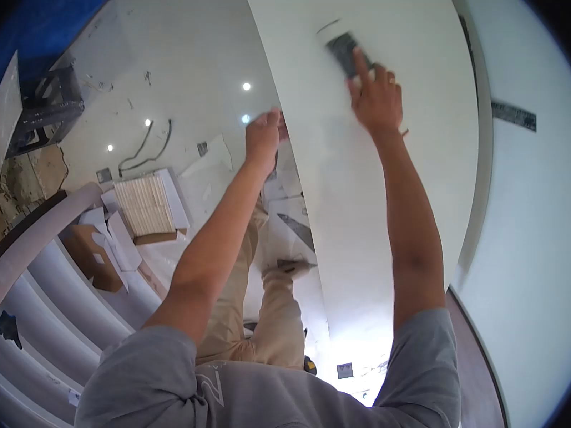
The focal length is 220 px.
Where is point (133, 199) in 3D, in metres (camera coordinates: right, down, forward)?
(-0.734, -0.077, 0.876)

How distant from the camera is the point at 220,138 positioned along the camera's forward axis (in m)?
0.83

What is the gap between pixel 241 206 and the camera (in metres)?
0.33

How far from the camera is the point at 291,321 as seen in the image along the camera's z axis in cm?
62.0

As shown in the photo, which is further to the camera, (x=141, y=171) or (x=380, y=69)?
(x=141, y=171)

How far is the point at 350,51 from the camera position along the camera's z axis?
0.936 ft

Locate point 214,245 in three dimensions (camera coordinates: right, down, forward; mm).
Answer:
(-101, 45, 300)

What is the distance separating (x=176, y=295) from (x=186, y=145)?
743mm

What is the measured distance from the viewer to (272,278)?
3.308 ft

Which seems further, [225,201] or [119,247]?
[119,247]

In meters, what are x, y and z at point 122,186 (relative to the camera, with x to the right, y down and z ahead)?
(-0.788, -0.148, 0.843)

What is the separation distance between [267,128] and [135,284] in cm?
120.7

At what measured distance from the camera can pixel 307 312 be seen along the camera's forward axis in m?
1.32

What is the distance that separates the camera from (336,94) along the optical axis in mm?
341

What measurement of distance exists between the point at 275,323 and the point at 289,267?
0.53 meters

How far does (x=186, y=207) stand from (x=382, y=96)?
897 mm

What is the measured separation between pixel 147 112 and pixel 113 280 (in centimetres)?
88.7

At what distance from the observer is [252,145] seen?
34.9 cm

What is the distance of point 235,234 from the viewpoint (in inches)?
12.80

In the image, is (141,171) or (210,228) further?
(141,171)

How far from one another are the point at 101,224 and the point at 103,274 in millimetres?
325
